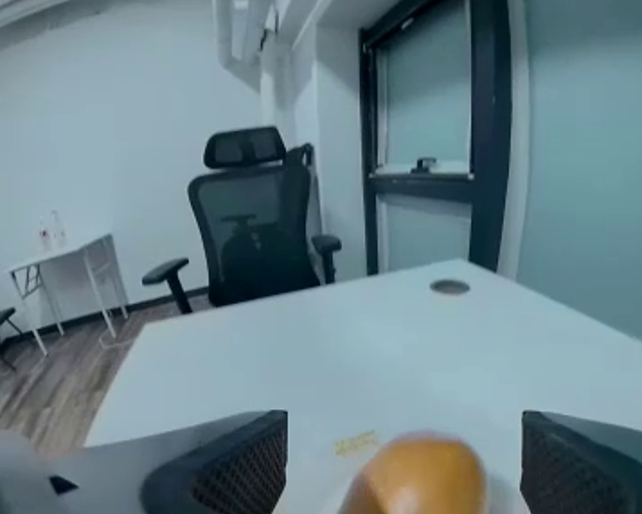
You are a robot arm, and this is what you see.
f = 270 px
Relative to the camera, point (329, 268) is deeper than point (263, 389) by 75.6 centimeters.
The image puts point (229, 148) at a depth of 123.6 centimeters.
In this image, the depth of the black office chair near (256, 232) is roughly 122.2 centimeters.
